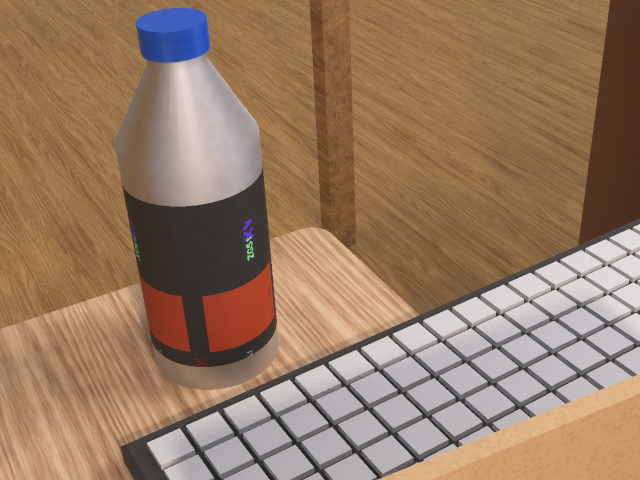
[INFO] straight-line distance the bottle @ [197, 210] to pixel [370, 449]: 128 millimetres.
[INFO] depth order the bottle @ [197, 210] vs pixel [68, 245] - farther: Pixel [68, 245].
[INFO] real distance pixel [485, 289] to pixel [585, 271]: 56 millimetres.
[INFO] pixel [230, 73] depth value: 2830 millimetres.
[INFO] pixel [421, 474] z distance from camera: 246 millimetres.
